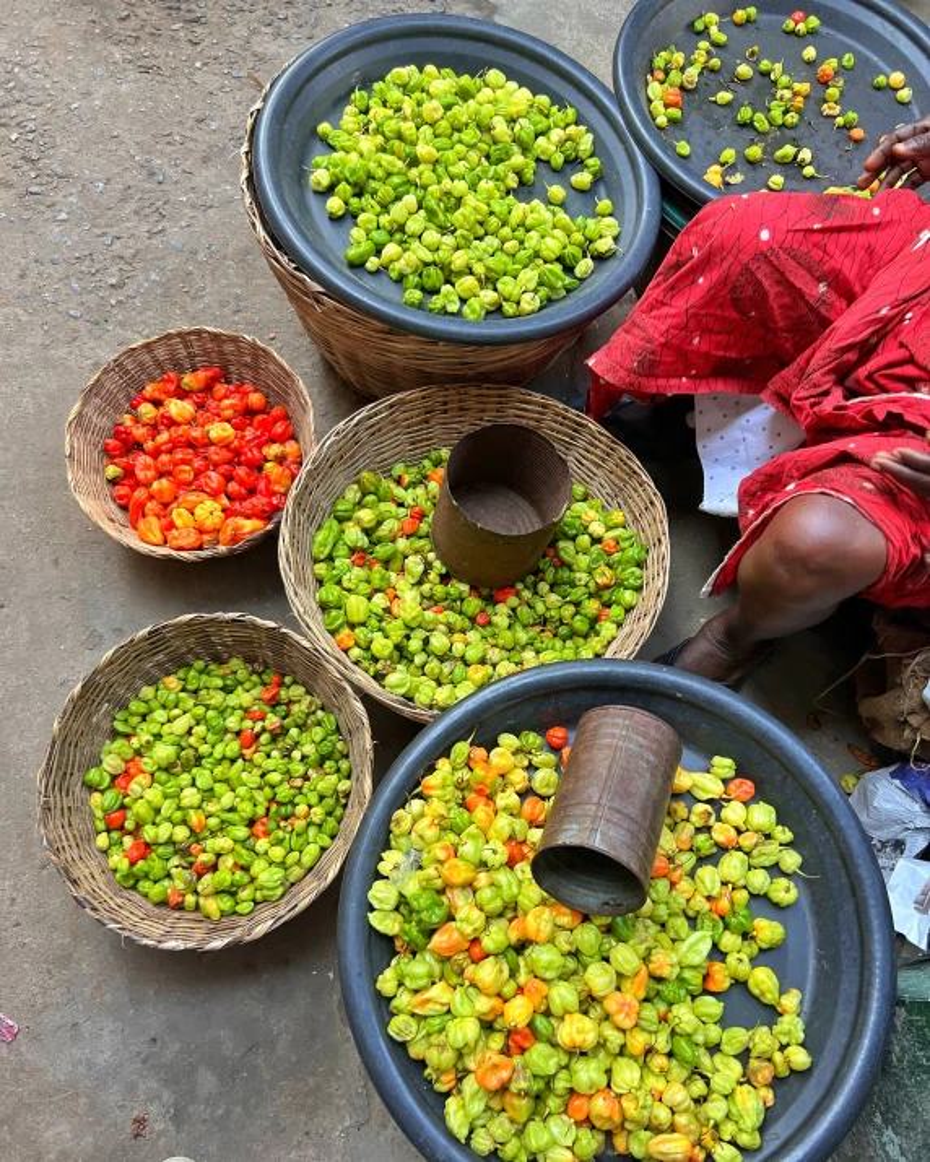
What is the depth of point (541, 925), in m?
0.77
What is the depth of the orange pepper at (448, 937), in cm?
76.6
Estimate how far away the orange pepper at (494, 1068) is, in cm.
73.2
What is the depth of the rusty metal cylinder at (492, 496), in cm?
100.9
